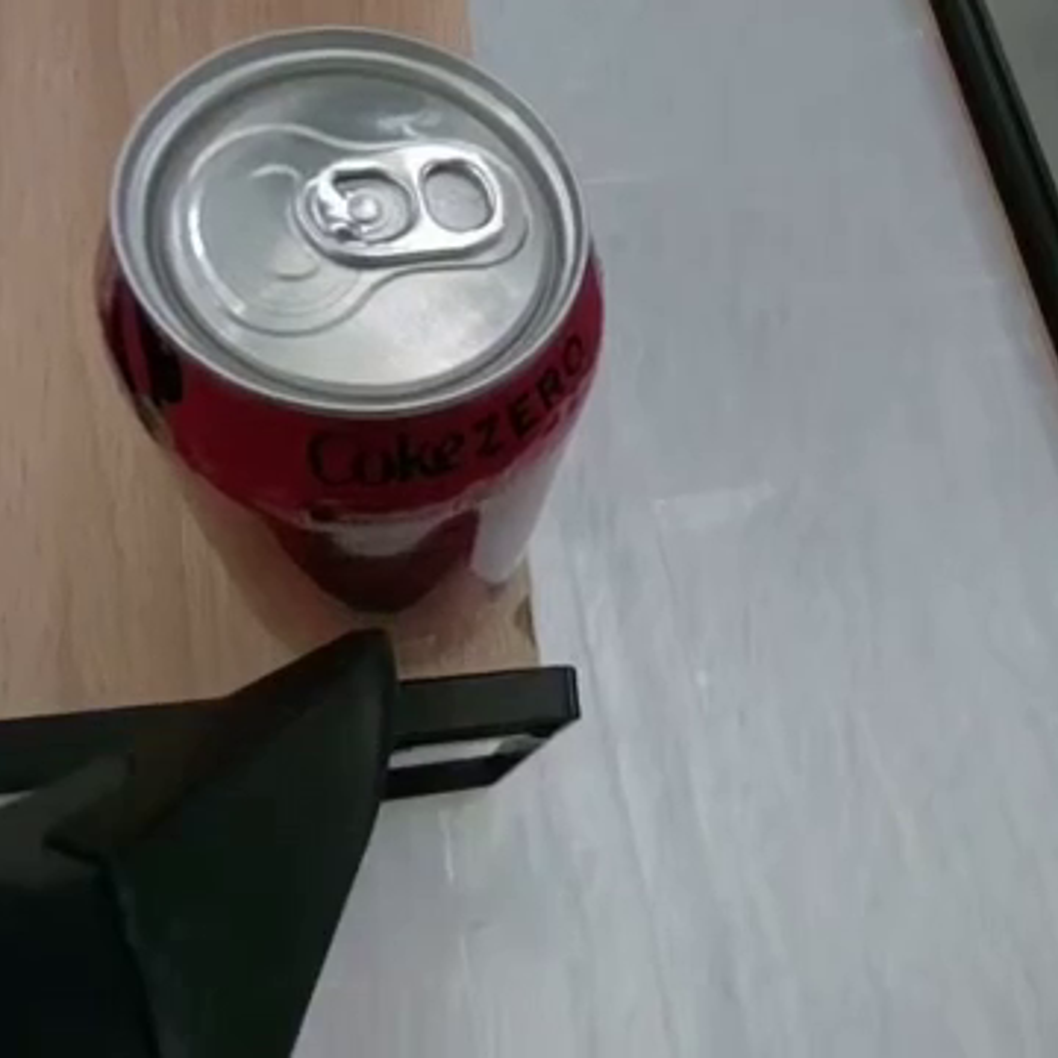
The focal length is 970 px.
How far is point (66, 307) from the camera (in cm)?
23.4
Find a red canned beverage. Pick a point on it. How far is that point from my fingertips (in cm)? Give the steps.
Where the fingertips would meet: pixel (748, 697), depth ≈ 10.9 cm
Red canned beverage: pixel (348, 277), depth ≈ 11.1 cm
Forward = object depth − fingertip depth = 11.1 − 10.9 = 0.2 cm
Right of the fingertips ≈ -4.6 cm
Down from the fingertips ≈ -4.8 cm
Distance = √(forward² + right² + down²) = √(0.2² + (-4.6)² + (-4.8)²) = 6.7 cm
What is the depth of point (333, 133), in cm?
11.6
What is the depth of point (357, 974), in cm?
32.5
